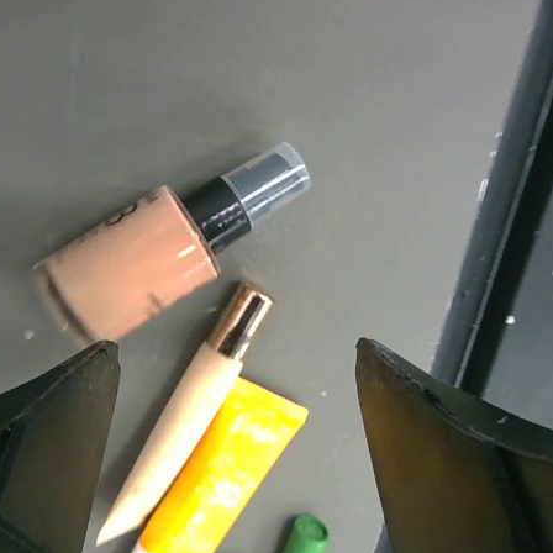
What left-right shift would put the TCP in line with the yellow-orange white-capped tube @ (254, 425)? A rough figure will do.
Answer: 0.01 meters to the right
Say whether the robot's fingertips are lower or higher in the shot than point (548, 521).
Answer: higher
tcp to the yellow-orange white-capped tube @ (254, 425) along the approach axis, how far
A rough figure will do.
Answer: 0.01 meters
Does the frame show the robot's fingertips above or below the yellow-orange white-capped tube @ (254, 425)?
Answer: above
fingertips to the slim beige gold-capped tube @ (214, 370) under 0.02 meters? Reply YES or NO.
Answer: NO
